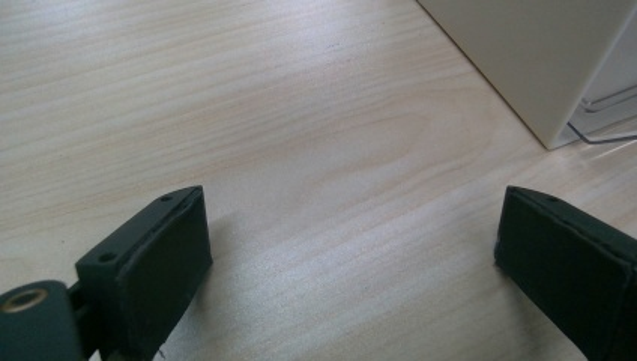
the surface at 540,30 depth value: 14 centimeters.
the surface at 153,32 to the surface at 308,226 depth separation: 6 centimeters.
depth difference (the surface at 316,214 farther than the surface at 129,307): 8 centimeters.
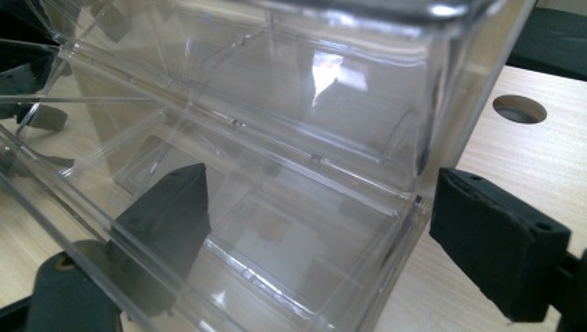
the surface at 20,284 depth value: 23 centimeters.
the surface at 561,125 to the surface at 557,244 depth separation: 24 centimeters.
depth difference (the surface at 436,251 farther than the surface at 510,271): 16 centimeters.
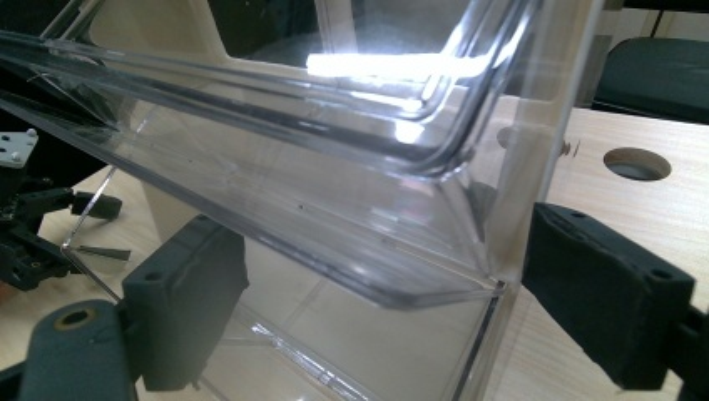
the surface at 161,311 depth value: 6 centimeters.
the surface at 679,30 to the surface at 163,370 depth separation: 98 centimeters.
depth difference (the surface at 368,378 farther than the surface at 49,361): 17 centimeters.
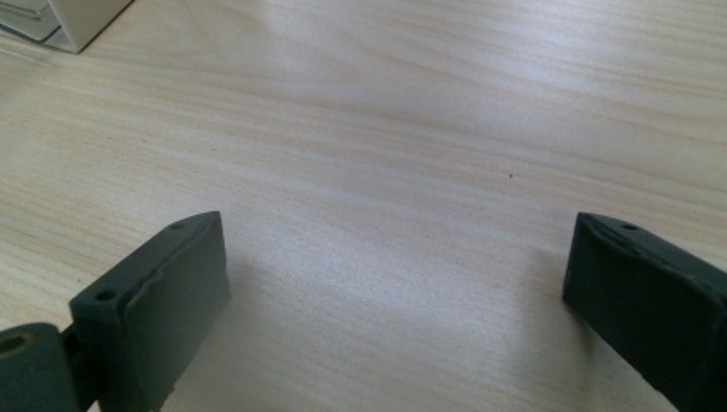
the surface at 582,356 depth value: 9 centimeters.
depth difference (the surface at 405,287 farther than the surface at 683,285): 4 centimeters.
